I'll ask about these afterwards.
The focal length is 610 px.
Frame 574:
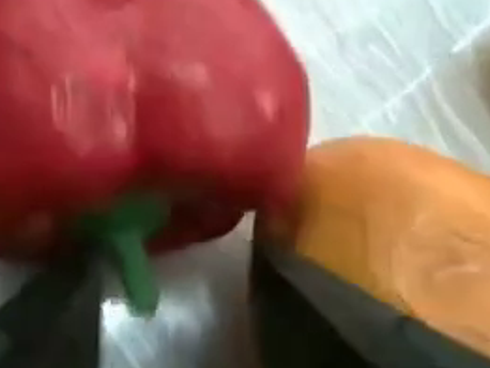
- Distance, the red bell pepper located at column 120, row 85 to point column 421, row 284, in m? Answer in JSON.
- {"answer_m": 0.062}
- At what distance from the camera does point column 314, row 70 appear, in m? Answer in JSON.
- {"answer_m": 0.198}
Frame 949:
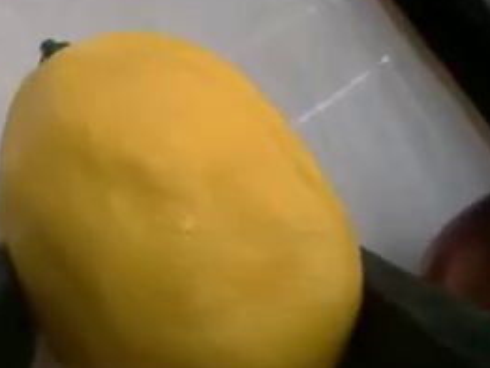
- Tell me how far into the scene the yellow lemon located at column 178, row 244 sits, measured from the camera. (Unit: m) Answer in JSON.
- {"answer_m": 0.080}
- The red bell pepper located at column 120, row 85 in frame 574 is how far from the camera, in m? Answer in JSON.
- {"answer_m": 0.095}
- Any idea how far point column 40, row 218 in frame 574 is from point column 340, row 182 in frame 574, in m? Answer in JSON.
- {"answer_m": 0.060}
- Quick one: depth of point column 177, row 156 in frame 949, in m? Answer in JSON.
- {"answer_m": 0.082}
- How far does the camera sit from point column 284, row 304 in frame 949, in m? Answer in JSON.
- {"answer_m": 0.083}
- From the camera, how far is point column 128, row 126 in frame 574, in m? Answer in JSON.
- {"answer_m": 0.095}
